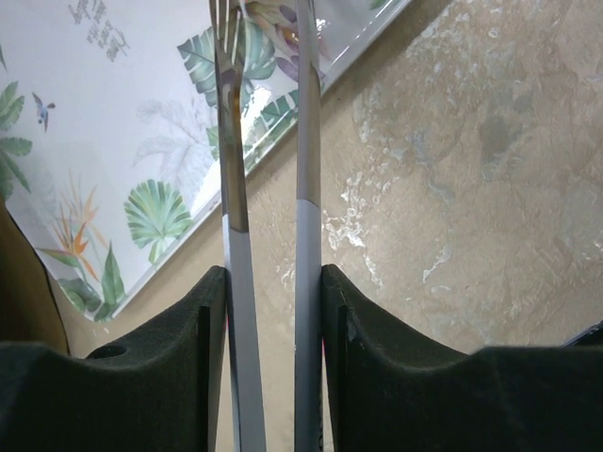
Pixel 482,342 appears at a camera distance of 22.7 centimeters.
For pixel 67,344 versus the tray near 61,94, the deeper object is pixel 67,344.
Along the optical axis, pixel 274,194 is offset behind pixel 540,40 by 8.1 centimeters.
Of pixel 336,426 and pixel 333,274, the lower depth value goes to pixel 336,426.
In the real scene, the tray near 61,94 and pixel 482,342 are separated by 35.2 centimeters, point to point.
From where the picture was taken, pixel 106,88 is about 29.4 centimeters away.
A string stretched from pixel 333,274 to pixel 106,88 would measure 25.3 centimeters.
